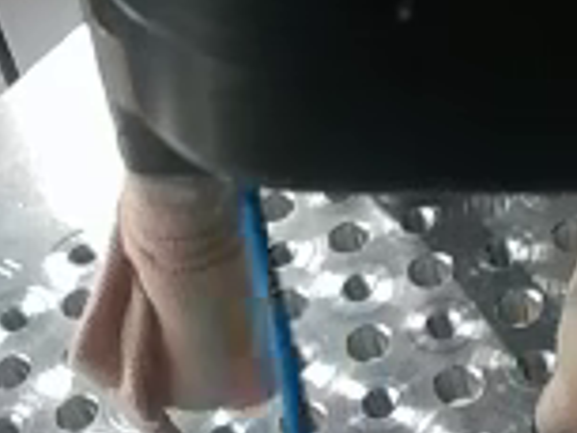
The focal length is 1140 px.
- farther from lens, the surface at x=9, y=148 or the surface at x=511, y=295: The surface at x=9, y=148
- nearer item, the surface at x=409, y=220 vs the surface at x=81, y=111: The surface at x=409, y=220
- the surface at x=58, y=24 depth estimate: 160.7 centimeters
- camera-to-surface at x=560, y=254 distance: 21.2 centimeters
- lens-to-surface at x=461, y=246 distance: 22.0 centimeters
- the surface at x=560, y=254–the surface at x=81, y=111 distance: 12.7 centimeters
